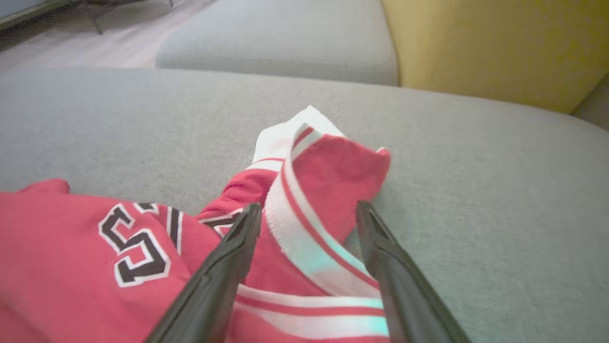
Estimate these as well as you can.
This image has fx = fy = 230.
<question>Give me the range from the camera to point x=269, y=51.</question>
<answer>47.9 centimetres</answer>
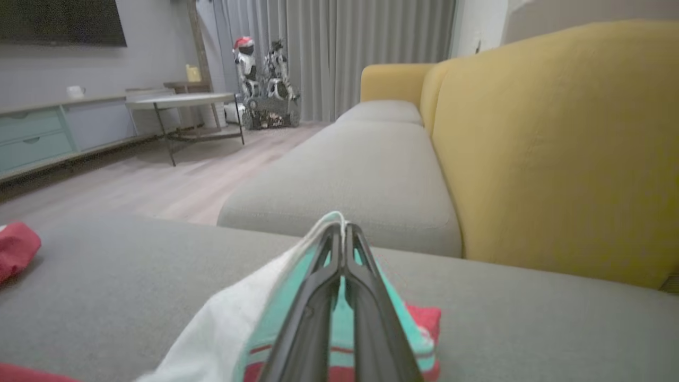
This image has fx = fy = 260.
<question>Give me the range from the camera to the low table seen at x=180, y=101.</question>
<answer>181.1 centimetres</answer>
